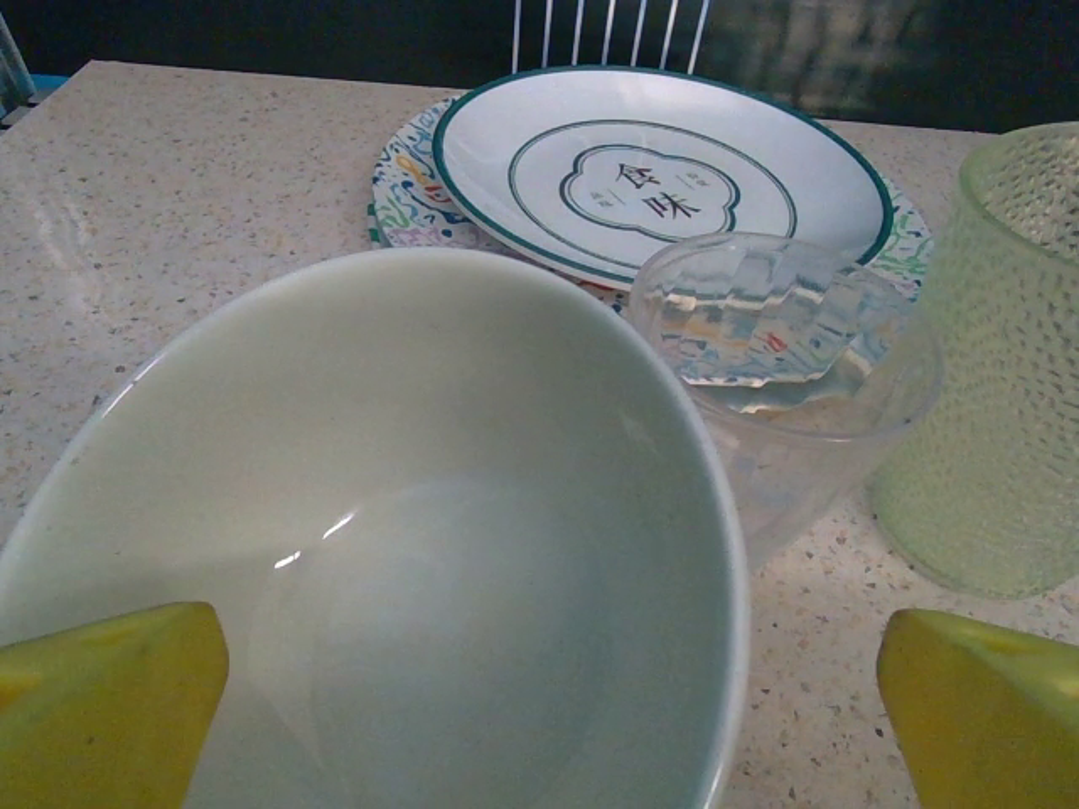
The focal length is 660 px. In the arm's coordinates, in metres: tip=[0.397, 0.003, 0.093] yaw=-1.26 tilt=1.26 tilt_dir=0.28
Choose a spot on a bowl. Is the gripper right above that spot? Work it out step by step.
Bowl: pixel (440, 492)
Where the gripper would land: (512, 797)
Gap right in the picture ≈ -0.020 m
Gap up in the picture ≈ 0.039 m
Picture right, in the arm's axes = (cos(yaw), sin(yaw)) = (cos(-1.26), sin(-1.26)) = (0.306, -0.952)
Picture up, in the arm's axes = (-sin(yaw), cos(yaw)) = (0.952, 0.306)
Move = gap right · picture right + gap up · picture up = -0.020 · (0.306, -0.952) + 0.039 · (0.952, 0.306) = (0.031, 0.031) m
Goal = tip + move = (0.397, 0.003) + (0.031, 0.031) = (0.428, 0.034) m
Length of the move = √(0.031² + 0.031²) = 0.044 m
Lined up (within 0.02 m)? 0.044 ≥ 0.02, so no
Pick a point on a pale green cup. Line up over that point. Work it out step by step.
Pale green cup: pixel (975, 498)
Where the gripper would land: (512, 797)
Gap right in the picture ≈ 0.125 m
Gap up in the picture ≈ 0.071 m
Picture right, in the arm's axes = (cos(yaw), sin(yaw)) = (cos(-1.26), sin(-1.26)) = (0.306, -0.952)
Picture up, in the arm's axes = (-sin(yaw), cos(yaw)) = (0.952, 0.306)
Move = gap right · picture right + gap up · picture up = 0.125 · (0.306, -0.952) + 0.071 · (0.952, 0.306) = (0.106, -0.097) m
Goal = tip + move = (0.397, 0.003) + (0.106, -0.097) = (0.503, -0.094) m
Length of the move = √(0.106² + (-0.097)²) = 0.144 m
Lined up already (within 0.02 m)? 0.144 ≥ 0.02, so no
